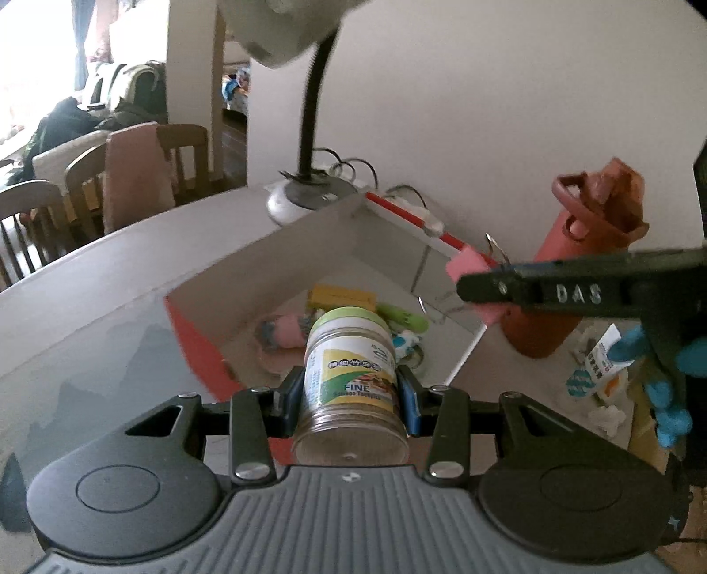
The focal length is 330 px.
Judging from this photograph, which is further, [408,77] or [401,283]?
[408,77]

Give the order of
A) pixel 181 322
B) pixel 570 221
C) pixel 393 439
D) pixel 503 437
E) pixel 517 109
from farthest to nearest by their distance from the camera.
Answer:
1. pixel 517 109
2. pixel 570 221
3. pixel 181 322
4. pixel 393 439
5. pixel 503 437

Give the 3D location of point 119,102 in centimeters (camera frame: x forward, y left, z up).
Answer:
(118.8, 120.0, 99.8)

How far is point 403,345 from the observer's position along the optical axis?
324 mm

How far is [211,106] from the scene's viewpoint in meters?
1.592

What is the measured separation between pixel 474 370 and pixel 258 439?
1.078ft

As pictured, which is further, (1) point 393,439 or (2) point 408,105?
(2) point 408,105

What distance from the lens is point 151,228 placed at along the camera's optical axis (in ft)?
1.463

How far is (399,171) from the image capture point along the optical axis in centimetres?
63.7

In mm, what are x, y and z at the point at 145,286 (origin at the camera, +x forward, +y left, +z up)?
(366, 263, 11)

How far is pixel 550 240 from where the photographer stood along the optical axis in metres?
0.306

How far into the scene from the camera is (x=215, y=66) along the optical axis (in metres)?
1.424

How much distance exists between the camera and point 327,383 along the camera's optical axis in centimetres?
11.8

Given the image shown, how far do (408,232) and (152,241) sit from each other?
36.4 cm

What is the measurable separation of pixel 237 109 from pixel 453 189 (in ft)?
9.668

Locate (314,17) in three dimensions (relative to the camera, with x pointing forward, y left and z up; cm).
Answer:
(21.2, 3.1, 24.1)

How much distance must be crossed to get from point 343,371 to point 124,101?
1880mm

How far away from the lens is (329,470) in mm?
61

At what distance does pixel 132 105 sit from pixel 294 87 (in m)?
1.160

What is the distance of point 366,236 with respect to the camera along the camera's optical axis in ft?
1.390

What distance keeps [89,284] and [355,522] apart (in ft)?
1.544

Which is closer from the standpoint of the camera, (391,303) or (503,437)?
(503,437)

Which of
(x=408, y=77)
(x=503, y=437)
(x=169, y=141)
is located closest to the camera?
(x=503, y=437)
